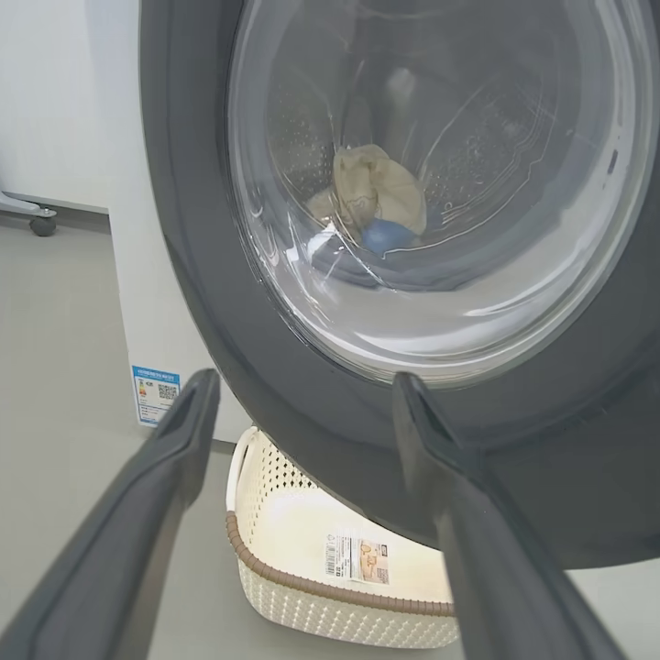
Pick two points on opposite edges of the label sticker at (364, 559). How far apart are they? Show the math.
Actual span ≈ 7.7 cm
Edges: (324, 552), (387, 563)
Apparent span = √((387 - 324)² + (563 - 552)²) = 64 px
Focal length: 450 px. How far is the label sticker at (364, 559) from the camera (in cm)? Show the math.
Depth = focal length × actual span / apparent span = 450 × 7.7 / 64 = 54.1 cm
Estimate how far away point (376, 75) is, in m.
0.409
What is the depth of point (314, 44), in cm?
38.2
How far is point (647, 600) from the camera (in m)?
0.529
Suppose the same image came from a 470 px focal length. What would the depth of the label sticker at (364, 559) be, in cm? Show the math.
Depth = focal length × actual span / apparent span = 470 × 7.7 / 64 = 56.5 cm
